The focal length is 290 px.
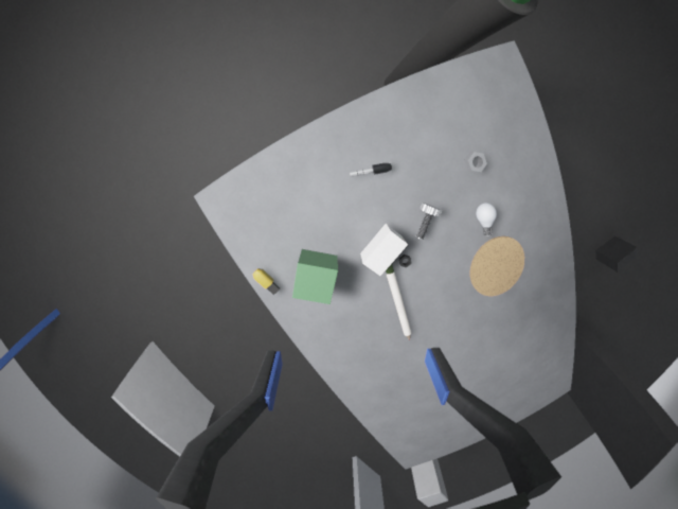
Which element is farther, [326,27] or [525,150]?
[326,27]

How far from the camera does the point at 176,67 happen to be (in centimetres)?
100.3

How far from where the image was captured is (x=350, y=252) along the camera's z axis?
405mm

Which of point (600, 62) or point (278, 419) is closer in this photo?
point (600, 62)

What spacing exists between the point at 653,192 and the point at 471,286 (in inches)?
91.57

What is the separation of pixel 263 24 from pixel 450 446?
5.441 feet

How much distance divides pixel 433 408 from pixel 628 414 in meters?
1.47

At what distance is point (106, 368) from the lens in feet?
5.56

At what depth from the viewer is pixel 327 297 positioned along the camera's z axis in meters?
0.37

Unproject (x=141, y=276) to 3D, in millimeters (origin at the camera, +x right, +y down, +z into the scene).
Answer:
(-1120, 123, 1390)

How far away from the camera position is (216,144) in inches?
45.53

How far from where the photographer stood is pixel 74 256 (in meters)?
1.33

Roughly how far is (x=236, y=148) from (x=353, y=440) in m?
2.12

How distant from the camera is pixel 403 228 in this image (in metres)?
0.39

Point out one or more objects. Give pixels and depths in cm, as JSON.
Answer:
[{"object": "block", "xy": [382, 249], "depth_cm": 36.7}, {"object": "bulb", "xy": [486, 217], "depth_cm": 35.9}, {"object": "plug", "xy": [374, 170], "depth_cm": 35.0}, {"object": "bolt", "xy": [427, 218], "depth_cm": 36.9}, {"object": "nut", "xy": [407, 263], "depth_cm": 40.7}, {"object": "marker", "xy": [398, 300], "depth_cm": 42.1}]

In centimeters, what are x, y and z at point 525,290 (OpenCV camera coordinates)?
(32.8, 6.2, 43.7)

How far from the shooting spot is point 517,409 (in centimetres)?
57.2
